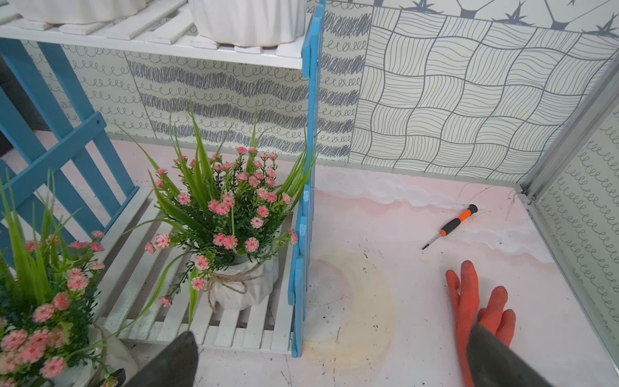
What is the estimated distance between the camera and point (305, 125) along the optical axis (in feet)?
1.77

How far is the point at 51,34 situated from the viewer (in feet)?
0.69

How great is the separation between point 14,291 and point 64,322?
4.0 centimetres

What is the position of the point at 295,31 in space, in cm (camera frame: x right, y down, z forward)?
(-1.0, -11.9, 21.5)

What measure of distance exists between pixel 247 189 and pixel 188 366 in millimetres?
189

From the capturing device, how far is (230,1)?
185 millimetres

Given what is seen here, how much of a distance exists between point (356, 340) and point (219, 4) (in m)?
0.34

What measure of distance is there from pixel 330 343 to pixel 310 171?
19.8cm

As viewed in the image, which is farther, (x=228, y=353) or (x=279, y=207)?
(x=228, y=353)

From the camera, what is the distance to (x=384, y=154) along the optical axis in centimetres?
56.0

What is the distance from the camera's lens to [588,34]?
38.0 cm

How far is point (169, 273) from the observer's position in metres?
0.37

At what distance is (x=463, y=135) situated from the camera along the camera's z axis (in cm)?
51.1

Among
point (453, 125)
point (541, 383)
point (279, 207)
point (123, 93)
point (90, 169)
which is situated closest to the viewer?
point (541, 383)

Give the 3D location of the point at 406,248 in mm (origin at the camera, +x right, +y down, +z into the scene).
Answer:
(156, 80, 428)

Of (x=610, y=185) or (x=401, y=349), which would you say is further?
(x=610, y=185)

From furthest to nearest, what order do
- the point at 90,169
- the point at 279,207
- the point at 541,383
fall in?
the point at 90,169, the point at 279,207, the point at 541,383

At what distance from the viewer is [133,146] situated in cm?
56.8

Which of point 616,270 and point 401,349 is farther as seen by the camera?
point 616,270

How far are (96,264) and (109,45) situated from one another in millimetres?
179

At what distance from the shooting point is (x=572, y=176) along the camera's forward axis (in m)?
0.48

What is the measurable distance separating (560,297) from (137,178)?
700 mm

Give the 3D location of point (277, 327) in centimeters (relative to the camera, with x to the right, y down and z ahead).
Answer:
(-3.5, 14.4, 32.6)
